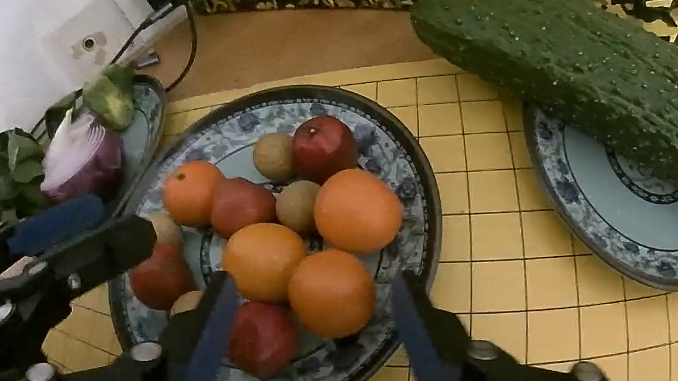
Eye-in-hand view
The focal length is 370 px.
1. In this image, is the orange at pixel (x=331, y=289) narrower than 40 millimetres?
yes
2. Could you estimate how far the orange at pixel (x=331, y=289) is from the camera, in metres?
about 0.125 metres
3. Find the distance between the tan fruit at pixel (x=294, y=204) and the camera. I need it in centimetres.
about 16.0 centimetres
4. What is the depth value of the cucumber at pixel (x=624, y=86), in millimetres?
about 109 millimetres
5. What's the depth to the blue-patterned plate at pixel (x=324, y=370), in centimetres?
about 13.3 centimetres
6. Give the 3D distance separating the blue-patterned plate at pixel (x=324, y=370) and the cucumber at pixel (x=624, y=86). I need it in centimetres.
about 16.7 centimetres
